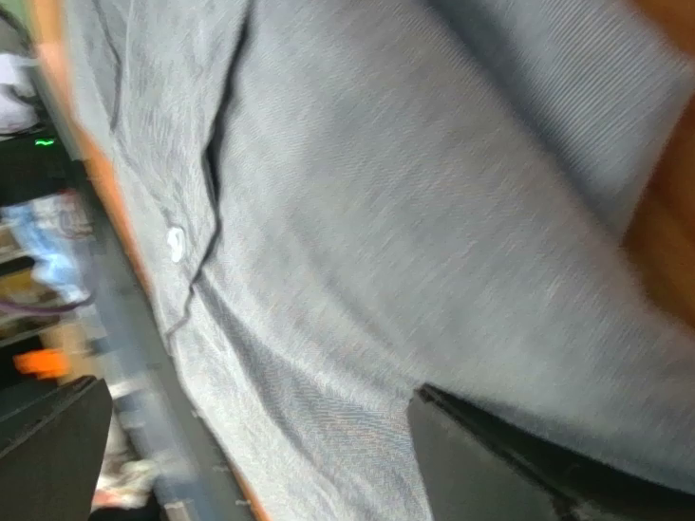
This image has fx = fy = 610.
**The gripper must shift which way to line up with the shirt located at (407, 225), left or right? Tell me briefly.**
Right!

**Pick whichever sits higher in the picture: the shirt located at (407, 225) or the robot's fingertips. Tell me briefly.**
In the picture, the shirt located at (407, 225) appears higher than the robot's fingertips.

